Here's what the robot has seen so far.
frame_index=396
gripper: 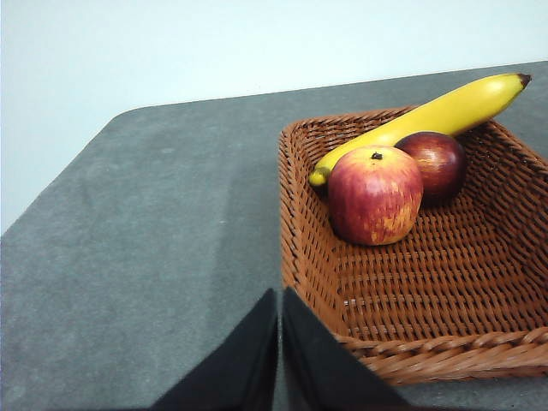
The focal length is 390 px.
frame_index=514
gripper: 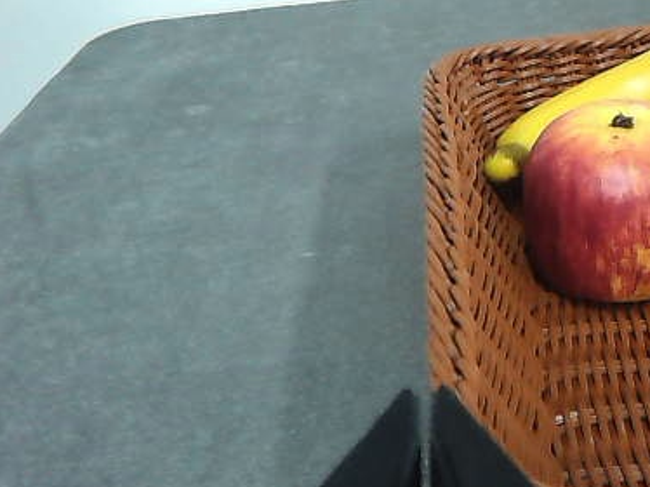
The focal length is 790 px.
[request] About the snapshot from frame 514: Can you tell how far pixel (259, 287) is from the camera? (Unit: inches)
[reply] ~14 in
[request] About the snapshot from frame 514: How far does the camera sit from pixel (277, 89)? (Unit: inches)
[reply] ~22 in
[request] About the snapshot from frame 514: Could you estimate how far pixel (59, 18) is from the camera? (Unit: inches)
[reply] ~28 in
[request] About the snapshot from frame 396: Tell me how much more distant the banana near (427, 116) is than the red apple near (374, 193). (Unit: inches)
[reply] ~3 in
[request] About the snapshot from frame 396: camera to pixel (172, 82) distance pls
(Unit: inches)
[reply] ~27 in
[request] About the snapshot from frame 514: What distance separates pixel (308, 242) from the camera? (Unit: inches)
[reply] ~15 in
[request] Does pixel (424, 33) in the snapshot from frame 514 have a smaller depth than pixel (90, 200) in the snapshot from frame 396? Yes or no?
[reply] no
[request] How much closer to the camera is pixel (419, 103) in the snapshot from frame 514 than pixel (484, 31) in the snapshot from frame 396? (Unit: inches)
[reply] 7 in
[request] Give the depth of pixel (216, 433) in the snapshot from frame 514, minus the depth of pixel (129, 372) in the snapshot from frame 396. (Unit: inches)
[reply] 2 in
